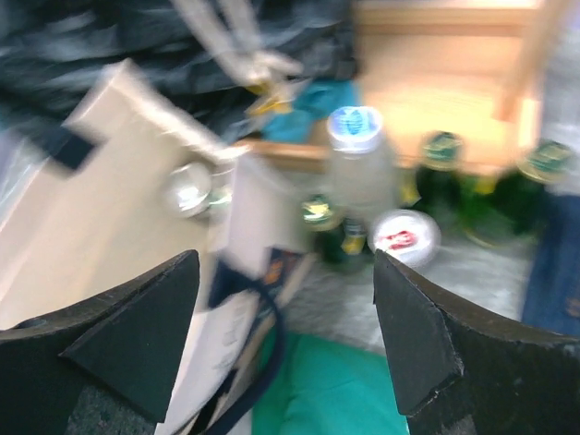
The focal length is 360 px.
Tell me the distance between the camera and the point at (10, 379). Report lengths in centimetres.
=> 5.5 centimeters
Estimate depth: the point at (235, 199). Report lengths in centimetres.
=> 23.2 centimeters
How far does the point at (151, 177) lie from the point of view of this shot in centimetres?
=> 36.1 centimeters
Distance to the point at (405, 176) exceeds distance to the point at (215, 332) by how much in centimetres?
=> 10.8 centimeters
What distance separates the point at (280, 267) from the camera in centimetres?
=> 32.9 centimeters
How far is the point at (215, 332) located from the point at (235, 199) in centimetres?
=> 8.9 centimeters
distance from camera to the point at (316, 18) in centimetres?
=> 37.8 centimeters
